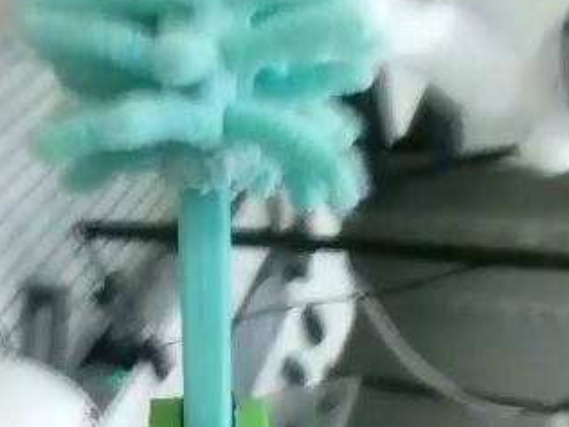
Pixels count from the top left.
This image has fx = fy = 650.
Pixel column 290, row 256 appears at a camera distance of 4 feet.
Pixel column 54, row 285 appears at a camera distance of 3 feet.
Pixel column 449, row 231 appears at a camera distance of 12 feet.
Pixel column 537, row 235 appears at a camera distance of 11 feet.
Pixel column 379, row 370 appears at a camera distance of 10 feet.
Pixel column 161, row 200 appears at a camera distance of 3 feet.
